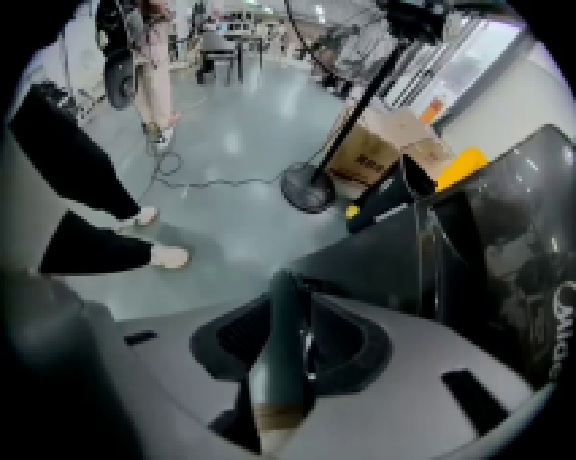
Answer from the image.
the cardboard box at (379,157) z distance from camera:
75.7 cm
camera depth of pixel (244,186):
83.4 cm
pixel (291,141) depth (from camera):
107.2 cm
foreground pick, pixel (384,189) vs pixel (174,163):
pixel (384,189)
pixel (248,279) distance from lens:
67.3 cm
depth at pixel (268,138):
101.7 cm
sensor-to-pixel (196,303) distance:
56.1 cm
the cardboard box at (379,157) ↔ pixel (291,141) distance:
72.0 cm
